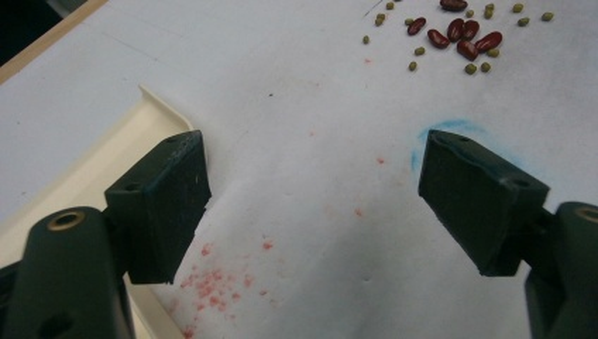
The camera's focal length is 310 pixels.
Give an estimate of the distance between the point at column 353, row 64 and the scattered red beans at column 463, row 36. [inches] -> 2.5
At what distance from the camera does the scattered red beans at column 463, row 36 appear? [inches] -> 6.9
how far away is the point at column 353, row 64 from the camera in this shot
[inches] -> 7.5
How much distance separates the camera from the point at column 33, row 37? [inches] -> 50.8
